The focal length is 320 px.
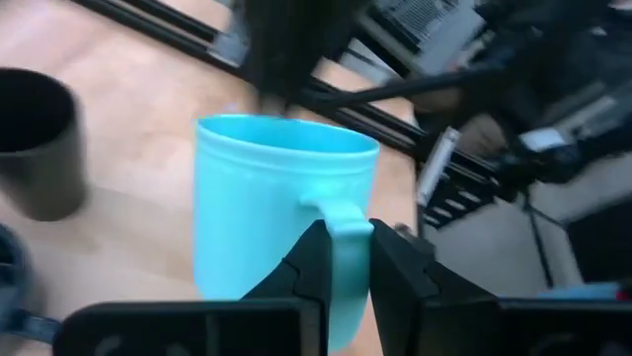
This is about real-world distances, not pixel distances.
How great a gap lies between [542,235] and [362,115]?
2.327 meters

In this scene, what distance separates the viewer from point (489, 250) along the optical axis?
1.976 meters

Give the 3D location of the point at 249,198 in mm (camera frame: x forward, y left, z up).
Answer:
(110, 24, -6)

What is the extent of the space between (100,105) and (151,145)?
8.9cm

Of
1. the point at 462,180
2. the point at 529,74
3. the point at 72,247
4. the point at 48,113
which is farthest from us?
the point at 462,180

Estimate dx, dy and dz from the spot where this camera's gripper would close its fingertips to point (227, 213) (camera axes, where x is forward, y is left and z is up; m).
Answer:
(0.005, 0.043, 0.008)

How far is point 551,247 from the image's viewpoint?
7.500 feet

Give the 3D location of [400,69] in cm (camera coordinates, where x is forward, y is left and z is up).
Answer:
(76.3, -19.6, 26.6)

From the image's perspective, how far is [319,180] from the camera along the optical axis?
10.8 cm

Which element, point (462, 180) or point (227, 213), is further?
point (462, 180)

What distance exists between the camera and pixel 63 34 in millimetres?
465

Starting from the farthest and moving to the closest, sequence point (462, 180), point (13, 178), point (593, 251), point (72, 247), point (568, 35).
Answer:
point (593, 251)
point (462, 180)
point (568, 35)
point (72, 247)
point (13, 178)

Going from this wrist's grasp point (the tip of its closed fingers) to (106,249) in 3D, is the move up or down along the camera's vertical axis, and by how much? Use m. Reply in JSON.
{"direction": "down", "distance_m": 0.049}

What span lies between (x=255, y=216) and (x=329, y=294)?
4.3 centimetres

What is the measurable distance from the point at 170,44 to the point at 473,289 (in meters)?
0.608

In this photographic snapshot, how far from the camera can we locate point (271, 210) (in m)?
0.109

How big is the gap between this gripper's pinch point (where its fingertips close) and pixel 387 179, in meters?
0.513

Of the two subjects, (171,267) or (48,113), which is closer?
(48,113)

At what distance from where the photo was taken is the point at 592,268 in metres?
2.120

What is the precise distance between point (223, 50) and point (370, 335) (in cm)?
51.0

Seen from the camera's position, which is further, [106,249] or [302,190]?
[106,249]

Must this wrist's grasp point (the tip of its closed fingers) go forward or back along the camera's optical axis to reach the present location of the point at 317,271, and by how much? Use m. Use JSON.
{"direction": "back", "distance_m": 0.040}

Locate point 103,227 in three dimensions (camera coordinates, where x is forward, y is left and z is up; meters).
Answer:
(0.321, 0.218, -0.047)

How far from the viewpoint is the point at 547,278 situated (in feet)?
6.842

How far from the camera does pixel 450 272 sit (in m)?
0.069

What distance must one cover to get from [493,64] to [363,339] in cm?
45.2

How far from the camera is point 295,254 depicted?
0.078m
